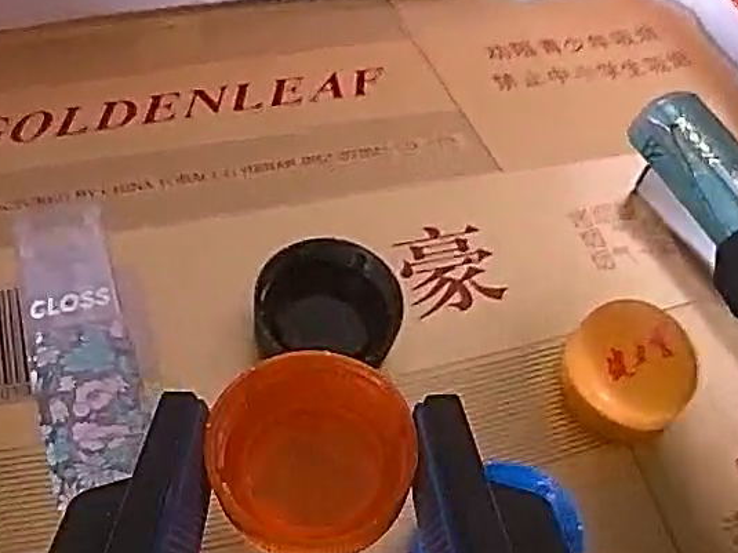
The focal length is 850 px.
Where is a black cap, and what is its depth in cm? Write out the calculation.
Pixel: (328, 304)
Edge pixels: (254, 292), (403, 308)
Apparent span = sqrt((403 - 254)^2 + (308 - 292)^2) = 150 px
Physical span ≈ 3.0 cm
Distance from the camera = focal length * physical span / apparent span = 850 * 3.0 / 150 = 17.0 cm
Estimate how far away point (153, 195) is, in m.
0.202
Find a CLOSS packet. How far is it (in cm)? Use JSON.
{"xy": [86, 356], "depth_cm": 14.8}
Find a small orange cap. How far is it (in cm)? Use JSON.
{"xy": [631, 367], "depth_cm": 16.7}
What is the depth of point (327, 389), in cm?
12.1
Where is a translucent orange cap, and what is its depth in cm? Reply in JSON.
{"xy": [313, 446], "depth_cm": 12.2}
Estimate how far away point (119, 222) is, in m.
0.195
